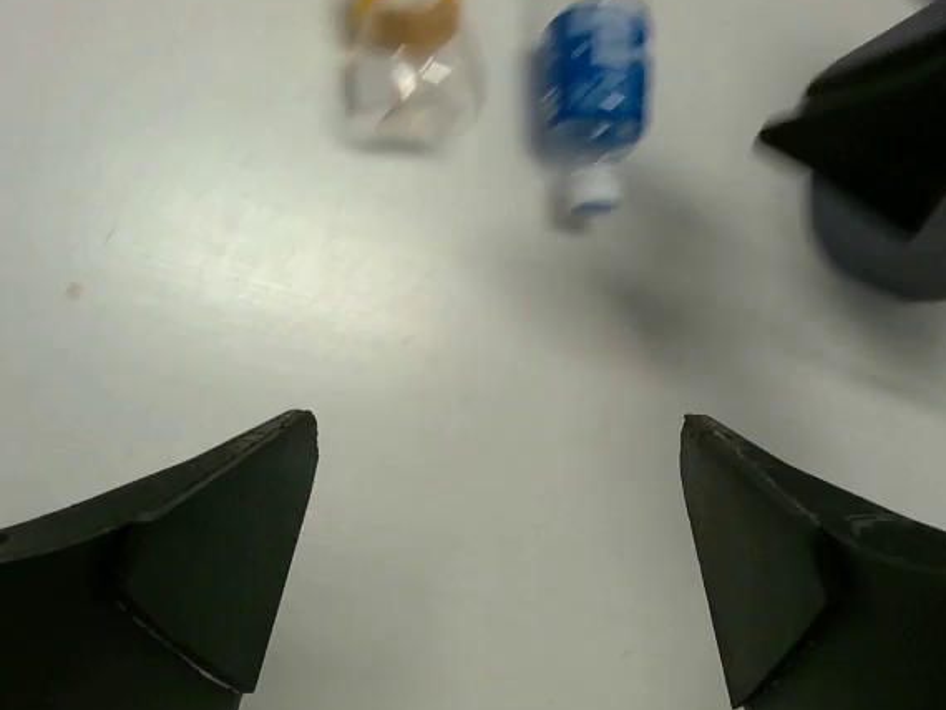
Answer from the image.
Tell me whether the white cap seen at x=594, y=186 is left or right of the end effector.
Answer: right
Is the white cap seen at x=594, y=186 beyond where the jaws end up after a 4in advance along their pointing direction? Return a boolean.
Answer: true
